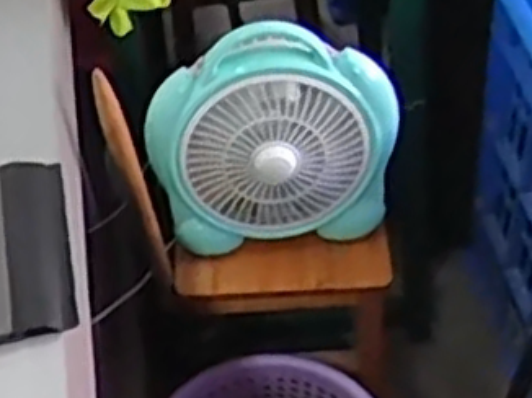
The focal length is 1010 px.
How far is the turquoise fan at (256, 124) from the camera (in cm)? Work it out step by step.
Opposite edges: (143, 135), (398, 135)
Physical span: about 25.0 cm
Span in pixels = 398 - 143 = 255 px
Depth = focal length * physical span / span in pixels = 1010 * 25.0 / 255 = 99.0 cm
